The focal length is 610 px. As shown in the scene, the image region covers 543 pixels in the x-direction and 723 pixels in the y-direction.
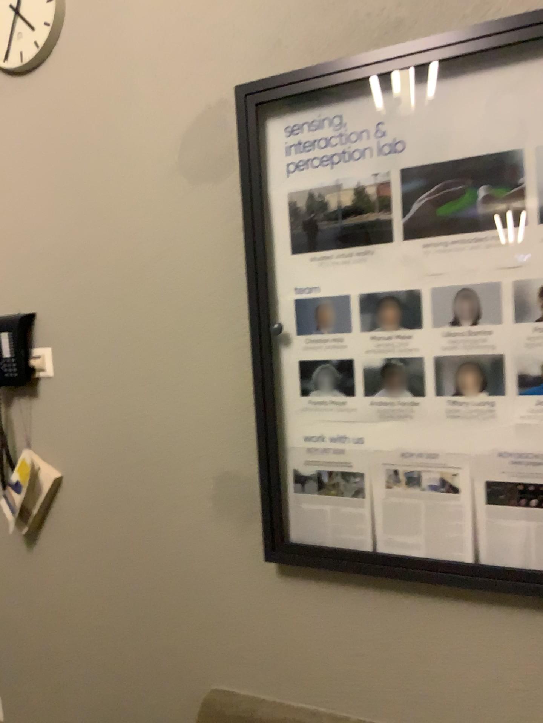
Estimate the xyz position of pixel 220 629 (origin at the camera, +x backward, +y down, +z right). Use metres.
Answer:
(-1.60, 0.73, -0.13)

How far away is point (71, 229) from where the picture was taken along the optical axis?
173 centimetres

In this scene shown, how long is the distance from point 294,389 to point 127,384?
0.51 m

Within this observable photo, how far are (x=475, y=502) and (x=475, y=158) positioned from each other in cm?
71

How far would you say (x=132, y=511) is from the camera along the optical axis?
5.58 ft

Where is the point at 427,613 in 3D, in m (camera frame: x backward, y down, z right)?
(-1.35, 0.58, 0.35)

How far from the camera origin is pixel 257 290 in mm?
1473

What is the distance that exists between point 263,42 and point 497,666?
4.90 feet

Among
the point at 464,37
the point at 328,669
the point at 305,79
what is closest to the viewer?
the point at 464,37

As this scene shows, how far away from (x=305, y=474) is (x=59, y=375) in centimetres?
82

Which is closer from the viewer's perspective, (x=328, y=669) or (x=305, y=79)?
(x=305, y=79)

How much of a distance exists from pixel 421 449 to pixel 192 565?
2.35ft

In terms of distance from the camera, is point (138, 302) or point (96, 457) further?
point (96, 457)

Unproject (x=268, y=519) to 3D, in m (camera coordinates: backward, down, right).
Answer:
(-1.45, 0.40, 0.00)

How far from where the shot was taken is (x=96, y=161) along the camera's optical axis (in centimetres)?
167

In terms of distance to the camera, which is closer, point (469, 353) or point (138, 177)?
point (469, 353)

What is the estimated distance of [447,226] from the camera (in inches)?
49.7

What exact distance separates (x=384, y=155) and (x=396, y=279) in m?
0.27

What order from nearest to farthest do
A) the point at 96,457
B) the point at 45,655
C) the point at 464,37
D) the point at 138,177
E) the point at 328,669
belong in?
the point at 464,37, the point at 328,669, the point at 138,177, the point at 96,457, the point at 45,655

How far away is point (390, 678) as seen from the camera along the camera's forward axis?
140cm

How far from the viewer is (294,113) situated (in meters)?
1.40

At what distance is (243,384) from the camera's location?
1.51 meters

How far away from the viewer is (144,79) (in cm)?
158
